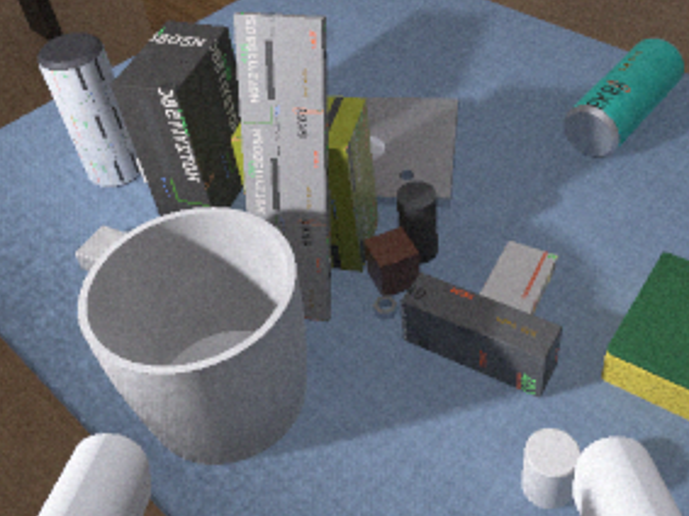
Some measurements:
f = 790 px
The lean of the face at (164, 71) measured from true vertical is 90 deg.
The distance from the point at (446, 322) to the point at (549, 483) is 124 millimeters.
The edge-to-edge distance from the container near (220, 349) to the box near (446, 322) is 68 millimeters.
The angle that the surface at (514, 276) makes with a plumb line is 90 deg.
